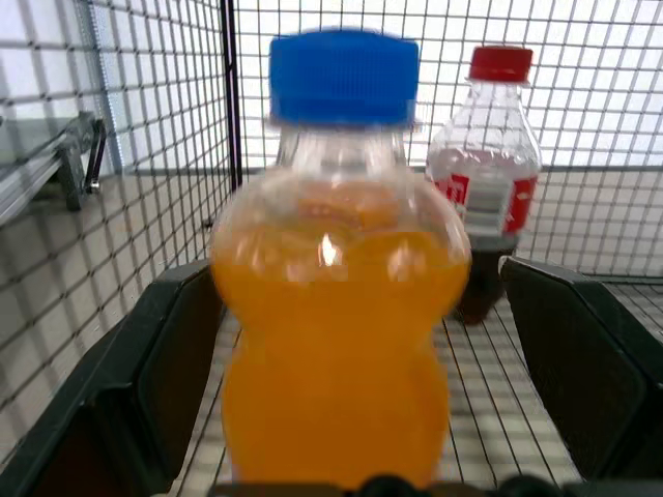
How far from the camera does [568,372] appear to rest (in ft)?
0.251

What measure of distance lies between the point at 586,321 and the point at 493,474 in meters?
0.124

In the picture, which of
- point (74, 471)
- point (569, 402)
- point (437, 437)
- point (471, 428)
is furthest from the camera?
point (471, 428)

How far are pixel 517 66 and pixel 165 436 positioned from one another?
230mm

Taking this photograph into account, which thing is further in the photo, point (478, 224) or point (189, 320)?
point (478, 224)

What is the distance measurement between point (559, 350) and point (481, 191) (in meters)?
0.143

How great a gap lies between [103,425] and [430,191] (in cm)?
7.5

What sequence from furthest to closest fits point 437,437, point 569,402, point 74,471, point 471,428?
point 471,428
point 437,437
point 569,402
point 74,471

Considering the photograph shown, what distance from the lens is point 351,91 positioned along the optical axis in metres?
0.072

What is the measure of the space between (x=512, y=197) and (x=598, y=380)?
156 millimetres

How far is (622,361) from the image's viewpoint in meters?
0.064

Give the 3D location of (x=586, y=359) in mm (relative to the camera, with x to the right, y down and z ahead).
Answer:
(45, 20, 72)

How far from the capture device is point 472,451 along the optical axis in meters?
0.175

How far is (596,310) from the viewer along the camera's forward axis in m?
0.072

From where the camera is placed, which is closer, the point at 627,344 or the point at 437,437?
the point at 627,344

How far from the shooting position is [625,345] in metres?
0.065

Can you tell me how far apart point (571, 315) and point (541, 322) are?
1.1 cm

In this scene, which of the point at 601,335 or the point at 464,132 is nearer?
the point at 601,335

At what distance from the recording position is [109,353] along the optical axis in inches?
2.48

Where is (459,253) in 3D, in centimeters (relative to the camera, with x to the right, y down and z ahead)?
(2.8, 0.1, 9.0)

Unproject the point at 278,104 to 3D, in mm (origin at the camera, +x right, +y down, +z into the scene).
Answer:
(-10, -27, 77)

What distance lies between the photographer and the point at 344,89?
71 mm

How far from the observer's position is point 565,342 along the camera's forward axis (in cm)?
7.8
